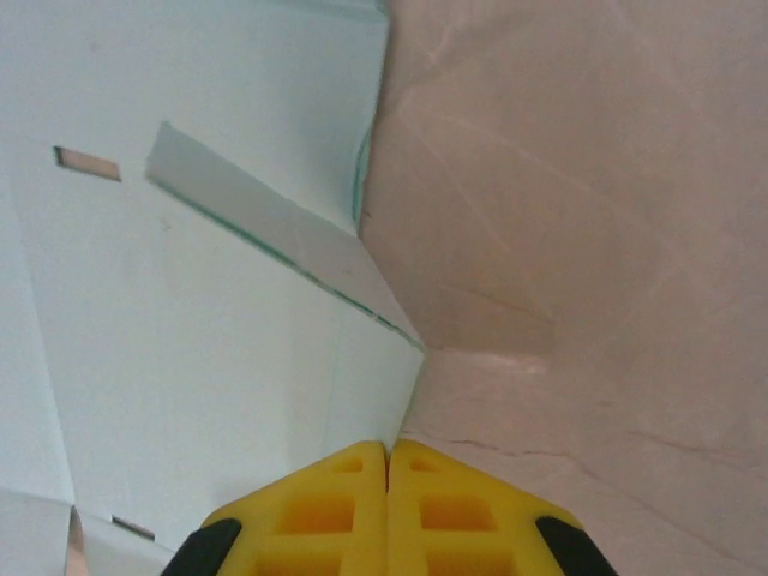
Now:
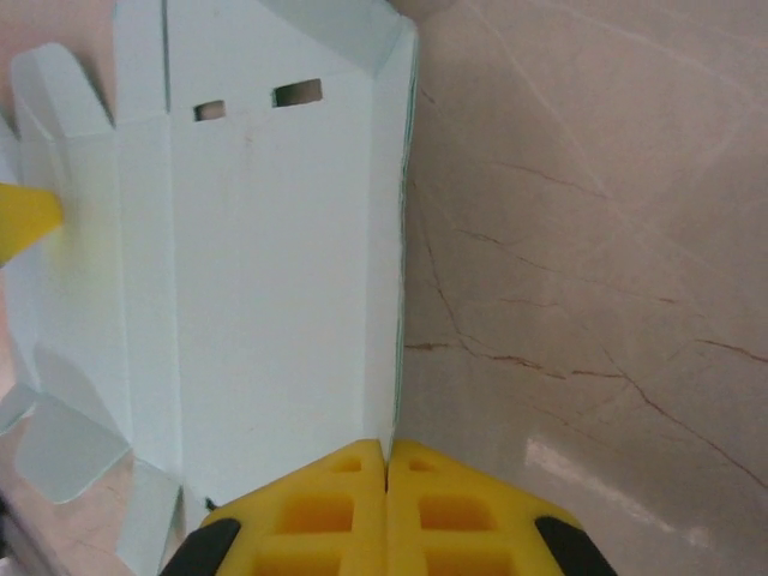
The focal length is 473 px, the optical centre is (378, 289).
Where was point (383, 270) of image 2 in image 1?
[333, 370]
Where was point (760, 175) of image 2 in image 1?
[680, 318]
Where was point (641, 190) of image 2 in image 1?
[585, 320]
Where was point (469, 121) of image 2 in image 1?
[415, 242]
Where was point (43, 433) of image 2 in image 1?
out of view
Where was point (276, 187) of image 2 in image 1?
[189, 286]
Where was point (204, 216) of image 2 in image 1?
[93, 306]
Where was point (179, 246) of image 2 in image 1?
[64, 334]
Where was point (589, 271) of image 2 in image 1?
[539, 380]
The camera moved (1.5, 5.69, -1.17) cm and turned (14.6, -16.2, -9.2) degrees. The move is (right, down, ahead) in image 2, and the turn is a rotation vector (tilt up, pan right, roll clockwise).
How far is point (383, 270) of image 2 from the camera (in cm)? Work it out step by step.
Match in image 1: (333, 370)
Lens distortion: small
Without the rotation = (333, 370) rotated by (-14.6, 16.2, 9.2) degrees = (446, 506)
Disparity in y = 506 − 270 = 236 px
Pixels from centre = 506 − 289 = 217 px
Depth = (focal length × move down − pixels from centre × move ahead) / disparity = (473 × 5.69 − 217 × (-1.17)) / 236 = (2691.37 − (-253.89)) / 236 = 2945.26 / 236 = 12.5 cm
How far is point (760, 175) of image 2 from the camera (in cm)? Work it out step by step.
Match in image 1: (680, 318)
Lens distortion: small
Without the rotation = (680, 318) rotated by (-14.6, 16.2, 9.2) degrees = (930, 553)
Disparity in y = 553 − 175 = 378 px
Pixels from centre = 553 − 289 = 264 px
Depth = (focal length × move down − pixels from centre × move ahead) / disparity = (473 × 5.69 − 264 × (-1.17)) / 378 = (2691.37 − (-308.88)) / 378 = 3000.25 / 378 = 7.9 cm
